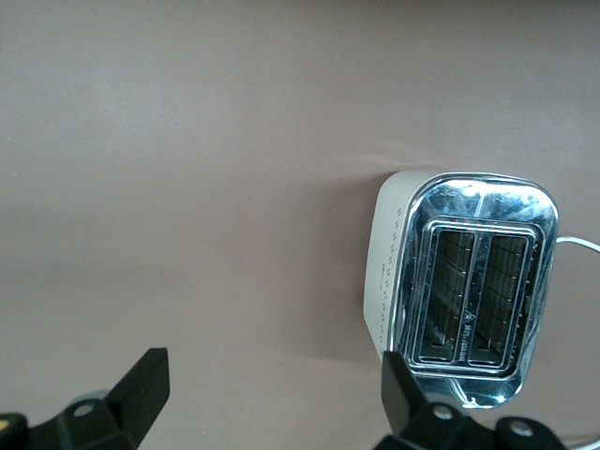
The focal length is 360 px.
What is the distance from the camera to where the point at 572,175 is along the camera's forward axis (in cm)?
51.8

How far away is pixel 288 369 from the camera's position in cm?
56.9

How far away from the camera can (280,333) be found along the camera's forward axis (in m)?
0.559

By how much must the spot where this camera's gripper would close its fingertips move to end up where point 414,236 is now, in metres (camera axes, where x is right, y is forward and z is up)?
(0.120, 0.188, 0.050)

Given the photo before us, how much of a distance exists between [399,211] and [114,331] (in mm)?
467

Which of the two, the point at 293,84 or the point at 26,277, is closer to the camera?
the point at 293,84

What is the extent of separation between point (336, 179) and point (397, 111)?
0.126 m

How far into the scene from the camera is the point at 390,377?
13.1 cm

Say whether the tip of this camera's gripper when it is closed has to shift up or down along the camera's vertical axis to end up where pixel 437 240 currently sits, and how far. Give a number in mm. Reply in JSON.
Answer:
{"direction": "up", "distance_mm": 46}

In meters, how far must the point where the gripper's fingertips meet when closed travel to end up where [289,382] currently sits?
0.450

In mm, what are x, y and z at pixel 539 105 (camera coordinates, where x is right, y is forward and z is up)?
(331, 502, 169)

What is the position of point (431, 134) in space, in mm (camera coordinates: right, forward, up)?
(182, 509, 130)

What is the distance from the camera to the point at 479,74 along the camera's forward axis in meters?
0.496

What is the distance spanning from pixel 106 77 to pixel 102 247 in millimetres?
241

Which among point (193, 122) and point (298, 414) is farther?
point (298, 414)

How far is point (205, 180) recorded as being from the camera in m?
0.519

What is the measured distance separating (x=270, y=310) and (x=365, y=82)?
0.357 m

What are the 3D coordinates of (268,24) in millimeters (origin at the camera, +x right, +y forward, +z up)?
(-46, 485, 272)

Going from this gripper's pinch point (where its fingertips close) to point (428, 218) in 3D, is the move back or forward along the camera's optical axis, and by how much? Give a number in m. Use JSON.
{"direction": "forward", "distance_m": 0.183}

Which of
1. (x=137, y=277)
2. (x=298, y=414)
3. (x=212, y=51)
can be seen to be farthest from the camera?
(x=298, y=414)

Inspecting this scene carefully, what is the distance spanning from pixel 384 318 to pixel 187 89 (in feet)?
1.295

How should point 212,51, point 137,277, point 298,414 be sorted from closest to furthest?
point 212,51
point 137,277
point 298,414

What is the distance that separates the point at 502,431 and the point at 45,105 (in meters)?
0.622

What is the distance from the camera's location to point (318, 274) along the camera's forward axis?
0.543 m

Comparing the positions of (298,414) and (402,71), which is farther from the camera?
(298,414)

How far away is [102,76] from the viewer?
1.628 feet

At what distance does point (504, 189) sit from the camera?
1.124 ft
